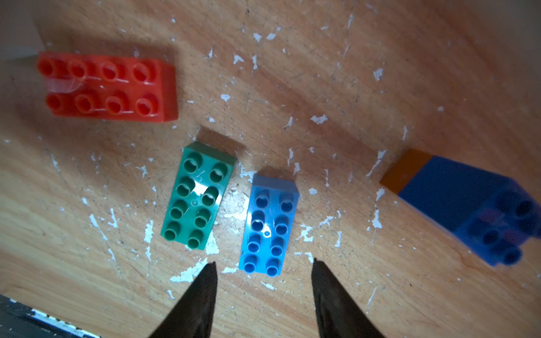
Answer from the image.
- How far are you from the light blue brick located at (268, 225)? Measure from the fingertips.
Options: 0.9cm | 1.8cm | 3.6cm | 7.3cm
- 3.6cm
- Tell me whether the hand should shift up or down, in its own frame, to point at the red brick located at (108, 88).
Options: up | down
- up
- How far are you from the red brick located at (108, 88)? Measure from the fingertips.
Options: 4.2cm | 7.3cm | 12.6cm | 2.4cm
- 12.6cm
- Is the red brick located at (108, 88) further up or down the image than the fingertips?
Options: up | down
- up
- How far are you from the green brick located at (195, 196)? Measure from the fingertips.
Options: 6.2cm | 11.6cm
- 6.2cm
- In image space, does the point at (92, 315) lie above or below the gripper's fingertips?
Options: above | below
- below
